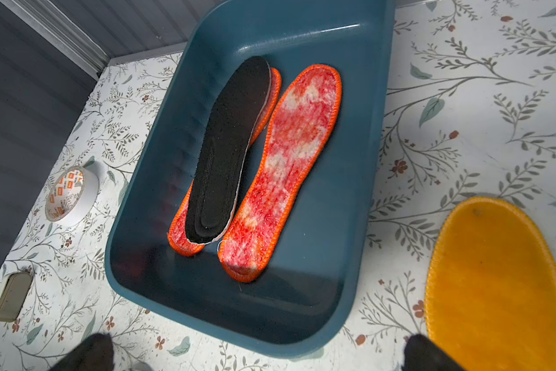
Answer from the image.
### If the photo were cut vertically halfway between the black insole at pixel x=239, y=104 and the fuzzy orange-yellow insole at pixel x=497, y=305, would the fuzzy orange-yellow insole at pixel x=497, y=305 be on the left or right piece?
Right.

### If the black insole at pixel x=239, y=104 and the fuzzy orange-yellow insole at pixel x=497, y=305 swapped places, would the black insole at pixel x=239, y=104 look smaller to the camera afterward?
No.

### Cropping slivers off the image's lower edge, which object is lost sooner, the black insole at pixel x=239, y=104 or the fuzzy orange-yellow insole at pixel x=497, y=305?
The fuzzy orange-yellow insole.

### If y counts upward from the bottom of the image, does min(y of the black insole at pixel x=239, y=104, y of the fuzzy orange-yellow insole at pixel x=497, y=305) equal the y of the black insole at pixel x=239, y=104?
No.

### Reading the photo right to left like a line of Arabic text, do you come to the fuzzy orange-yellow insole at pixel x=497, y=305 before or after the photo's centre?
Before.

